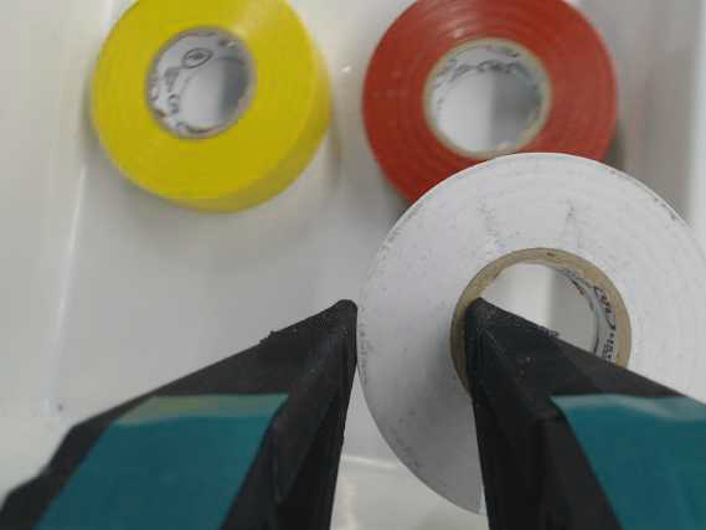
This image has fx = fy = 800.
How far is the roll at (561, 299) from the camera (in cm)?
15.3
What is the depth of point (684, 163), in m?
0.205
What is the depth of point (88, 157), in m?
0.280
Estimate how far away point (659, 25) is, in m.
0.231
